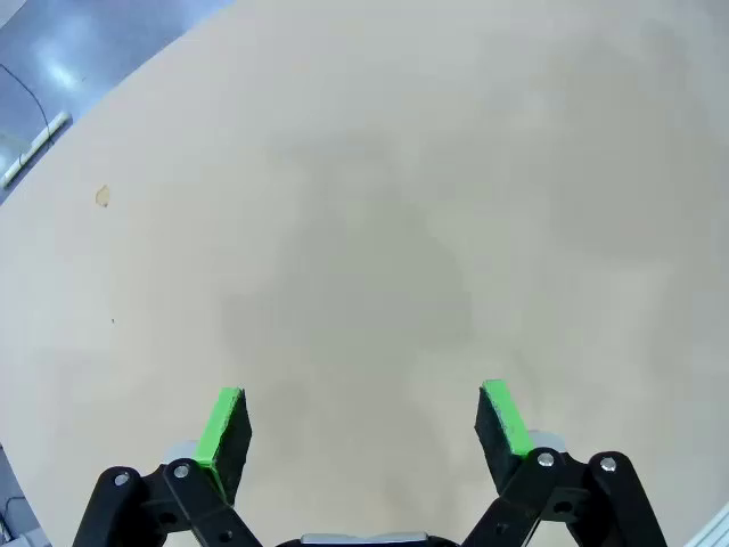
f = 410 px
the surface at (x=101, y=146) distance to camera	29.7 centimeters
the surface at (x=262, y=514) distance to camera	24.5 centimeters
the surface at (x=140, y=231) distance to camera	28.0 centimeters
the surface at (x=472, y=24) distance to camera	27.1 centimeters
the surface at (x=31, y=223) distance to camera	29.9 centimeters
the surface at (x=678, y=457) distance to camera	21.5 centimeters
